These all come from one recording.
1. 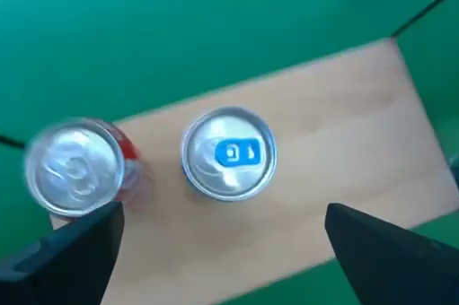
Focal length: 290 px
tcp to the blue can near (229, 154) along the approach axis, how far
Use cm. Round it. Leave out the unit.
5
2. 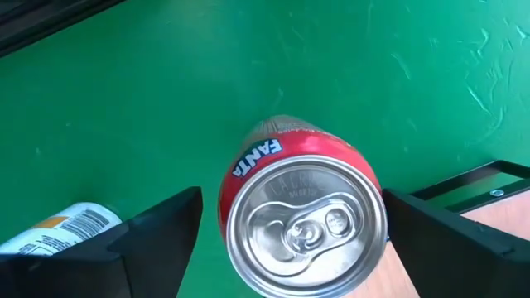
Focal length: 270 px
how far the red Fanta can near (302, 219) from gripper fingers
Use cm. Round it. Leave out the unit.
2
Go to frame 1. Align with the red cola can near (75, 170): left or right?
left
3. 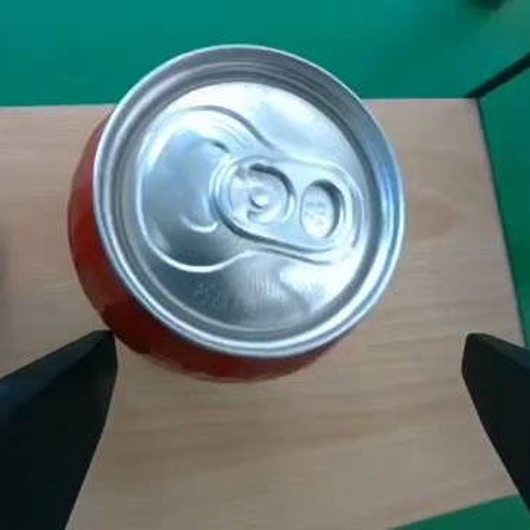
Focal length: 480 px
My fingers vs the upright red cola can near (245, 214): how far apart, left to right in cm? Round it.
1 left
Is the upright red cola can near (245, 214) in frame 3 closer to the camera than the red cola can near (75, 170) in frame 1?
yes
